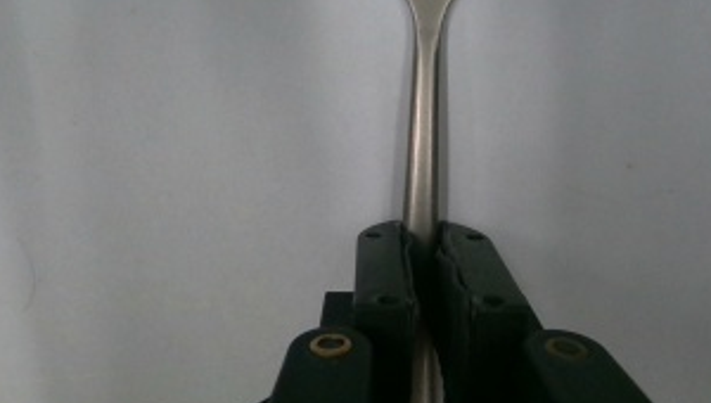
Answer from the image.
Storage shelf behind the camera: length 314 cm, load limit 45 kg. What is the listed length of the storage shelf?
The storage shelf's listed length is 314 cm.

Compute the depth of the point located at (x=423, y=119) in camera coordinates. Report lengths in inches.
4.4 inches

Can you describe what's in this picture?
Two dark gripper jaws hold a slim, shiny metal handle that widens at the top edge of the photo, against a plain pale grey surface.

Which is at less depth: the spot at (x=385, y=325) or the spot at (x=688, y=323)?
the spot at (x=385, y=325)

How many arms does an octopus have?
An octopus has eight arms.

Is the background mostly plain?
Yes, mostly plain.

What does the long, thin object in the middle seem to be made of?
It seems to be made of metal.

